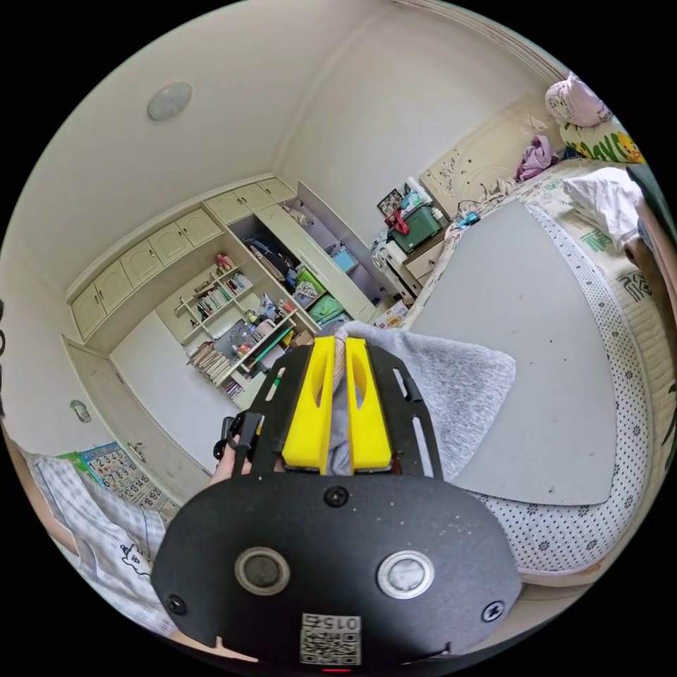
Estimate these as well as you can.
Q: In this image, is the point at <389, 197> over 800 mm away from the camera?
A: Yes.
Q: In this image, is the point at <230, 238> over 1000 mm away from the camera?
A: Yes.
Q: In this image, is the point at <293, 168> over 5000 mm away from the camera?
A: No.
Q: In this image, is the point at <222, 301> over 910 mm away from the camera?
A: Yes.
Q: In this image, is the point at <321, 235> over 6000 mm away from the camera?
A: No.
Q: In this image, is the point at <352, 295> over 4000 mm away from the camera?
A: No.
